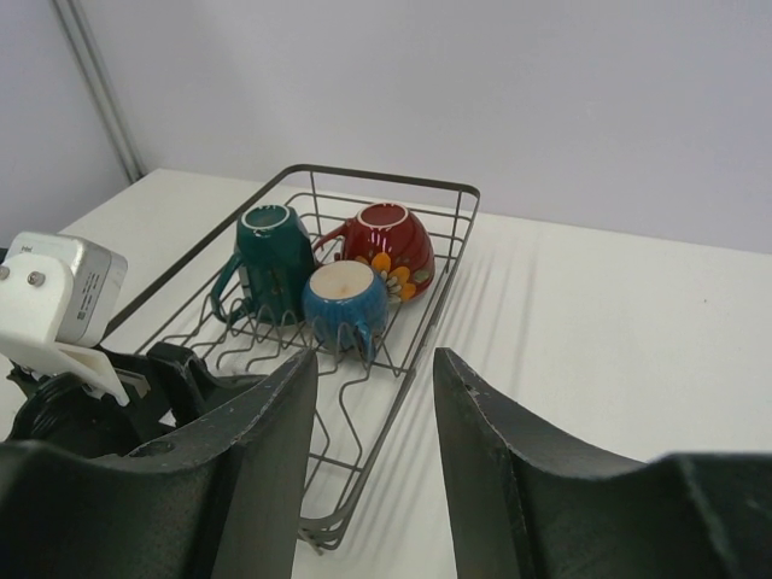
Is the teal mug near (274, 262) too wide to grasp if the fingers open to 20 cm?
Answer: no
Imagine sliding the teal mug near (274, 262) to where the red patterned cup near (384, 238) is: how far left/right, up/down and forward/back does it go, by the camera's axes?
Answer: 10.5 cm right / 2.8 cm up / 4.0 cm forward
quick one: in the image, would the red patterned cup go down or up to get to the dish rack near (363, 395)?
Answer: down
